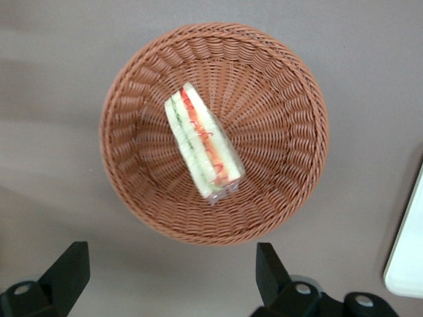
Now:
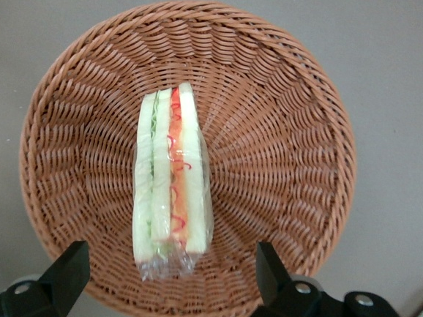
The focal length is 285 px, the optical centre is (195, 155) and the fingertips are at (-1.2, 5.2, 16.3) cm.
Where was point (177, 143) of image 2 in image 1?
[198, 123]
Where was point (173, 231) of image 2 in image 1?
[218, 173]
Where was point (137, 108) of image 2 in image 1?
[163, 113]
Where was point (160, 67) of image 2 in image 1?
[166, 80]
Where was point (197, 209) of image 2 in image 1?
[226, 155]
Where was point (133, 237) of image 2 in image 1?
[197, 186]
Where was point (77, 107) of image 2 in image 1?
[125, 129]
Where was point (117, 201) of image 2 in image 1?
[176, 178]
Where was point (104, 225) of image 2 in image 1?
[175, 197]
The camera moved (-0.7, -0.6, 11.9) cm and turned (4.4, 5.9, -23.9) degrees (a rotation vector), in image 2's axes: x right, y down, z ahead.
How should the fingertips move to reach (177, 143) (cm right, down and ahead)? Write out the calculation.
Same point in image 1: (198, 123)
Lens distortion: small
Corrected for the turn = (198, 123) rotated by (-4.4, -5.9, 23.9) degrees = (178, 142)
Shift in x = 178 - 177 = 1 px, too small to triangulate
Depth: about 21.4 cm
Right of the camera = (x - centre x) * depth / focal length = (177 - 195) * 21.4 / 285 = -1.4 cm
Down from the camera = (y - centre y) * depth / focal length = (143 - 155) * 21.4 / 285 = -0.9 cm
Offset = (right, down, depth) - fingertips = (-1.4, -0.9, 21.4) - (-1.2, 5.2, 16.3) = (-0.2, -6.1, 5.1) cm
Between the fingers? no
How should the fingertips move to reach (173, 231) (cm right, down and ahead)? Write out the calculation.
Same point in image 1: (218, 173)
Lens distortion: small
Corrected for the turn = (218, 173) rotated by (-4.4, -5.9, 23.9) degrees = (176, 196)
Shift in y = 196 - 231 = -35 px
Pixels from centre = 196 - 155 = 41 px
Depth = (focal length * move down - pixels from centre * move ahead) / shift = (285 * (-0.6) - 41 * 11.9) / (-35) = (-171 - 487.9) / (-35) = -658.9 / (-35) = 18.8 cm
Right of the camera = (x - centre x) * depth / focal length = (173 - 195) * 18.8 / 285 = -1.5 cm
Down from the camera = (y - centre y) * depth / focal length = (231 - 155) * 18.8 / 285 = 5.0 cm
Offset = (right, down, depth) - fingertips = (-1.5, 5.0, 18.8) - (-1.2, 5.2, 16.3) = (-0.3, -0.2, 2.5) cm
Between the fingers? no
